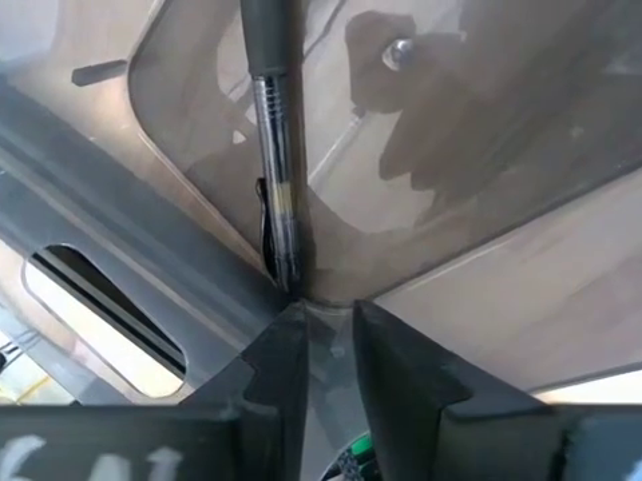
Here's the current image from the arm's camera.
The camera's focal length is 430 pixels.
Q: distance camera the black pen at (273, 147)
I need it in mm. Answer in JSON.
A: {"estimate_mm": 139}
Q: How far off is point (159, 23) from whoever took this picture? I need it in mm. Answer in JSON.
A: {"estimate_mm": 138}
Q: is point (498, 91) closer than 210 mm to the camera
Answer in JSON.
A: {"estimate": true}
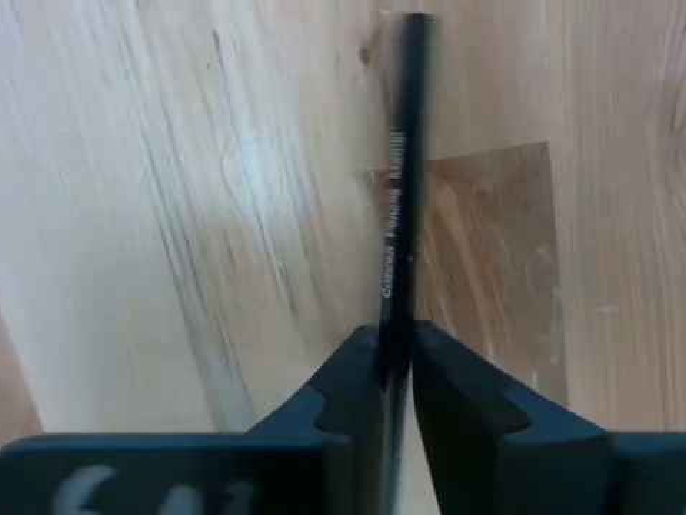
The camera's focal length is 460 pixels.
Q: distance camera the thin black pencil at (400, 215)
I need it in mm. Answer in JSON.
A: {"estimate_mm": 101}
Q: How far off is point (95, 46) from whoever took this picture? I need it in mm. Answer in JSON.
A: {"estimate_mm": 98}
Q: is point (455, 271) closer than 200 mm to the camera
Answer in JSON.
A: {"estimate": true}
